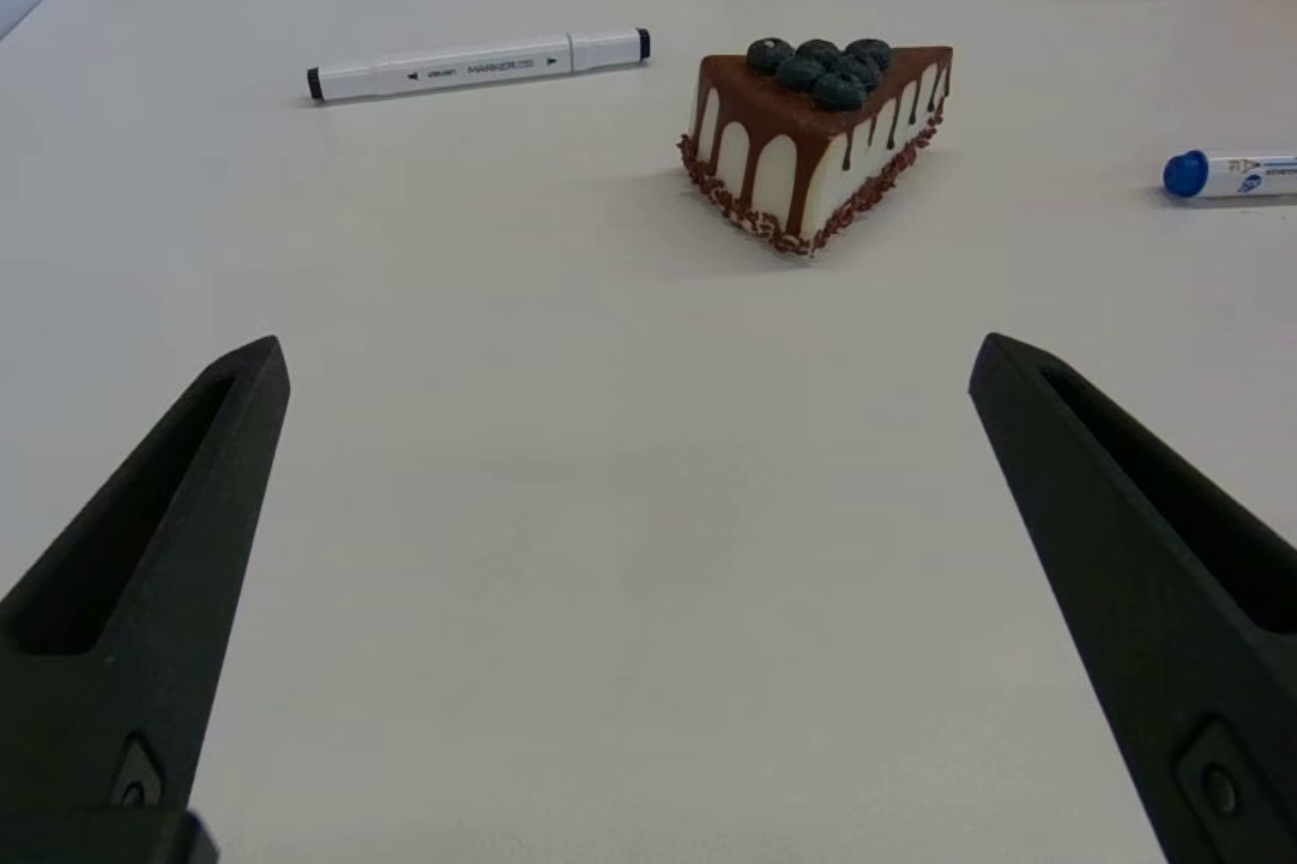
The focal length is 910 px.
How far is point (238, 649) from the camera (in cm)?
20.0
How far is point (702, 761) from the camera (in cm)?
17.7
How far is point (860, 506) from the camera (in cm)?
22.2
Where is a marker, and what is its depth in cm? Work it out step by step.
Location: (556, 52)
Edges: (309, 83), (649, 43)
Size in pixels = √((649 - 309)² + (83 - 43)²) = 342 px
True size ≈ 15.1 cm
Depth = focal length · true size / size in pixels = 910 · 15.1 / 342 = 40.2 cm
